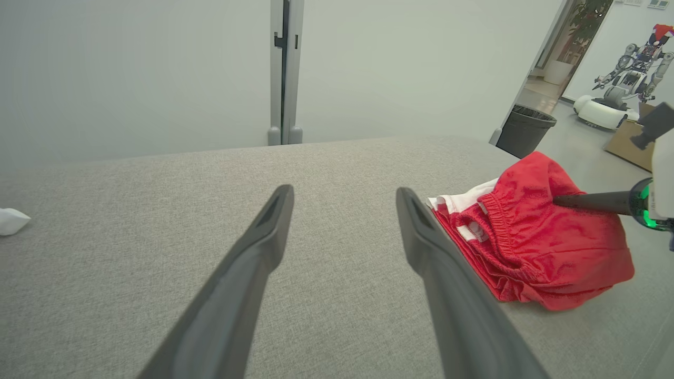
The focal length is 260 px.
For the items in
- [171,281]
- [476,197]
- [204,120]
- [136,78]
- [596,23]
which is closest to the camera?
[171,281]

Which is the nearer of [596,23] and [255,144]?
[255,144]

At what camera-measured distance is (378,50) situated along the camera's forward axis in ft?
2.585

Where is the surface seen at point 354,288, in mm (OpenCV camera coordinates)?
(16, 99, 233)

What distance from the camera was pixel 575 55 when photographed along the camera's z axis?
3.219m

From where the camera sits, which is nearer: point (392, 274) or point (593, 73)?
point (392, 274)

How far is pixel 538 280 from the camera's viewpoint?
23.9 centimetres

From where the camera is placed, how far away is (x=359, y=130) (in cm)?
93.6

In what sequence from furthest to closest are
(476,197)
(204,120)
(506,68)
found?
(506,68) > (204,120) > (476,197)

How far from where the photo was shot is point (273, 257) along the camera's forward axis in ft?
0.261

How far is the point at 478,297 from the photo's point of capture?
62 mm

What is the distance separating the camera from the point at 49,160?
58.3 cm

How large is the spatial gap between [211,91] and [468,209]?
663 millimetres

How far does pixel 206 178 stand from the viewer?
331 mm

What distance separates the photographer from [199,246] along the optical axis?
241 millimetres

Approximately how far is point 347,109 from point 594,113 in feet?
10.501

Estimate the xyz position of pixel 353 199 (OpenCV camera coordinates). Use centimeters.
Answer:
(2.3, 2.5, 33.5)

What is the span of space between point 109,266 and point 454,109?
1128mm

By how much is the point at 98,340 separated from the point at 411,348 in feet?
0.751

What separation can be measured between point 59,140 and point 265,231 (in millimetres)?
818

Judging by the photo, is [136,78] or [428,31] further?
[428,31]

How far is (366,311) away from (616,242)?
0.870ft

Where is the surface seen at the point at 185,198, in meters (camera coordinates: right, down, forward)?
(-0.173, 0.021, 0.291)
